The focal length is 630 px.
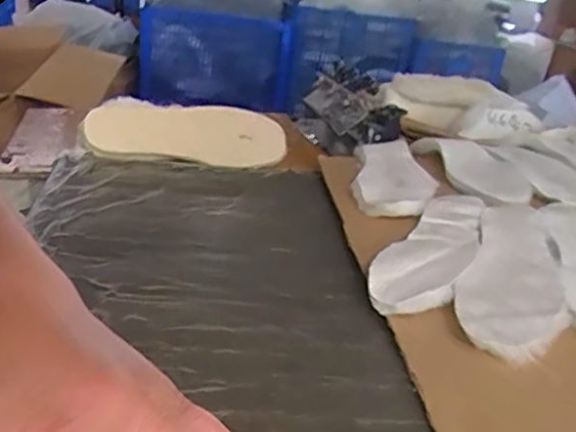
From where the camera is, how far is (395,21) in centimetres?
273.5

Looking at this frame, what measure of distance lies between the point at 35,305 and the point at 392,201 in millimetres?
524

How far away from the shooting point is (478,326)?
1.739 ft

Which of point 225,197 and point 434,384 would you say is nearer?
point 434,384

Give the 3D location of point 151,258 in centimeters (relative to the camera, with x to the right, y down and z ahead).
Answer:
(-14.0, 4.3, 65.0)

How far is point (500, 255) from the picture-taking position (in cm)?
63.8

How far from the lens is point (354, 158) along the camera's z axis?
902 millimetres

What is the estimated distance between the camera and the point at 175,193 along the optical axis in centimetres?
77.2

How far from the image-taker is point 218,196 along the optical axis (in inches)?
31.73

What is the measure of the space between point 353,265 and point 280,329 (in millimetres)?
147

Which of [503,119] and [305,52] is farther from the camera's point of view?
[305,52]

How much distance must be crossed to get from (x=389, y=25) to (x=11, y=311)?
2.668 m

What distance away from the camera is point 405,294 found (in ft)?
1.897

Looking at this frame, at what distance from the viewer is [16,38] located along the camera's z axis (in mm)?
1600

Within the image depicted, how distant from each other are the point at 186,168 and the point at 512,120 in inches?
24.43

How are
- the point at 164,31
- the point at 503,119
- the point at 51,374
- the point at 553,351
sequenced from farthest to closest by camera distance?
the point at 164,31 → the point at 503,119 → the point at 553,351 → the point at 51,374

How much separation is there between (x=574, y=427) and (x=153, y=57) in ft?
8.272

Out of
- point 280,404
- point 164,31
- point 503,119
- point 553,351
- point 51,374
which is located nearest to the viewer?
point 51,374

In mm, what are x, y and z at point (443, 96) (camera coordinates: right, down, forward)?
(282, -217, 1134)

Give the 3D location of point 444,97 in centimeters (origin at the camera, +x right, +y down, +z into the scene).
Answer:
(28.4, -21.5, 113.4)

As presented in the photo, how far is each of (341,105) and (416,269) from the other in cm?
47.2

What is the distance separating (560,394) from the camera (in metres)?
0.472

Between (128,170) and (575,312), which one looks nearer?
(575,312)
